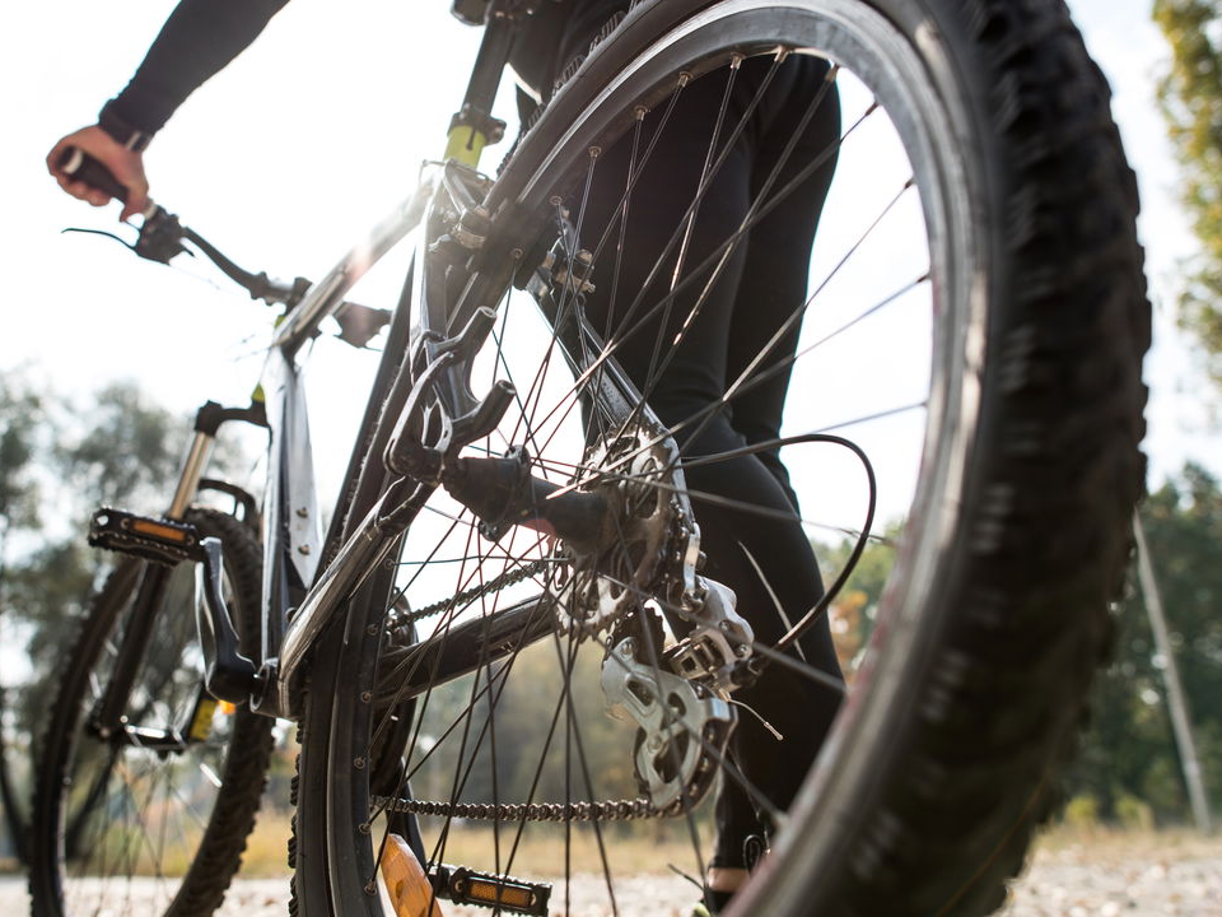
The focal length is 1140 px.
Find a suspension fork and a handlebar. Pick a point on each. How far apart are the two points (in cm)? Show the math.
Suspension fork: at (159, 573), depth ≈ 150.0 cm
Handlebar: at (176, 234), depth ≈ 136.9 cm
Gap across the image ≈ 42.5 cm
Depth gap = 150.0 - 136.9 = 13.1 cm
Total distance = sqrt(gap across the image^2 + depth gap^2) = sqrt(42.5^2 + 13.1^2) = 44.5 cm
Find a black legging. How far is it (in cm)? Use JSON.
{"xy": [717, 362], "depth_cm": 82.7}
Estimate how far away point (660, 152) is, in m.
0.867
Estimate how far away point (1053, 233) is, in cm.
44.5
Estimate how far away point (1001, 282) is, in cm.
45.4
